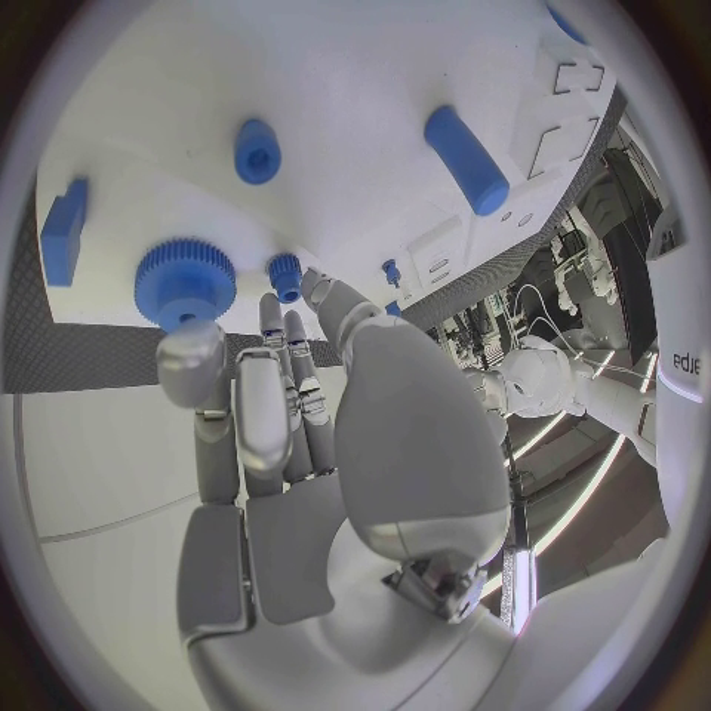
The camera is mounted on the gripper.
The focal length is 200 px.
viewer distance to the spot at <199, 165>: 4.9cm.
the blue toothed gear at <185, 283> ↔ the spot at <396, 166> distance: 11.4cm.
the blue toothed gear at <185, 283> camera depth: 7.8cm.
the spot at <400, 194> → the spot at <455, 249> length: 11.8cm.
the spot at <455, 249> depth estimate: 18.4cm.
distance between the spot at <205, 196> and the spot at <439, 174>: 11.9cm.
spatial distance the spot at <319, 177> to the spot at <199, 165>: 5.1cm.
the spot at <319, 177> distance to camera: 7.6cm.
